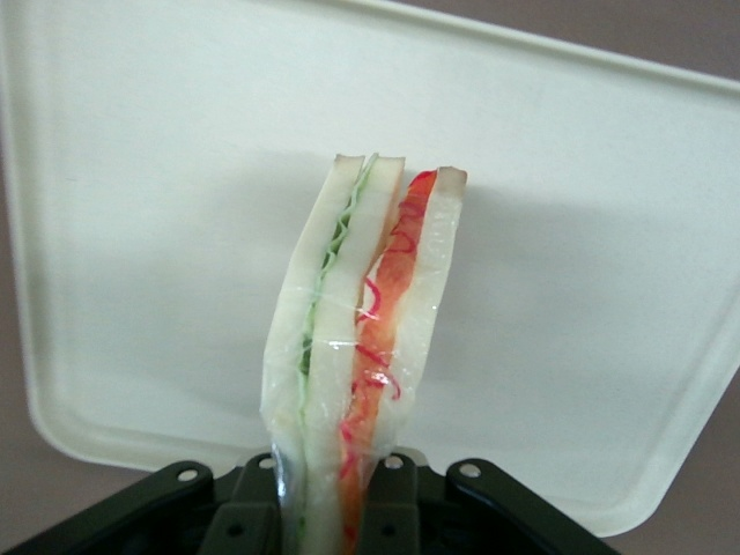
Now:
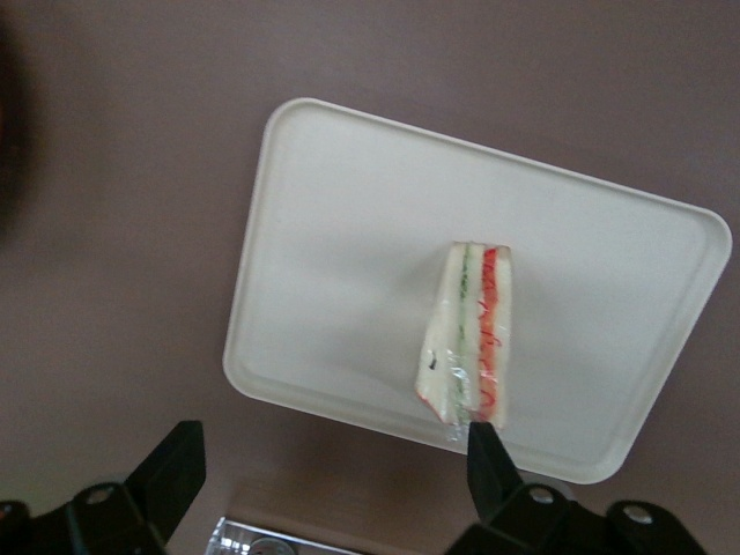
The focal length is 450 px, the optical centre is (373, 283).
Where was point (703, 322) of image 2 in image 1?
out of view
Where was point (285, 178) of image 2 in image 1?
[63, 100]
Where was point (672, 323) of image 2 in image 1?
[736, 297]
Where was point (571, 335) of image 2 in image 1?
[577, 329]
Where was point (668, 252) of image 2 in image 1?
[736, 182]
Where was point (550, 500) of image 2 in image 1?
on the gripper
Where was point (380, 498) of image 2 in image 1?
out of view
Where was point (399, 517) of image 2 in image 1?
out of view
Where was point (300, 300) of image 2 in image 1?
[138, 307]
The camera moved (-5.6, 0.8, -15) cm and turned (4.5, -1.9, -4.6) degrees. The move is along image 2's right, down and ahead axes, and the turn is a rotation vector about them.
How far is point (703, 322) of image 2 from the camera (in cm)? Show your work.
Match in image 1: out of view, so can't triangulate
Depth ~ 37.8 cm
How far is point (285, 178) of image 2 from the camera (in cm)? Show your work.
Match in image 1: (63, 100)
Lens distortion: small
With the camera's turn undone = (63, 100) rotated by (-4.5, 1.9, 4.6) degrees = (107, 121)
Shift in x = 107 - 285 = -178 px
Pixels from centre = 107 - 373 = -266 px
Depth = (focal length * move right - pixels from centre * move ahead) / shift = (450 * (-5.6) - (-266) * (-15)) / (-178) = (-2520 - 3990) / (-178) = -6510 / (-178) = 36.6 cm
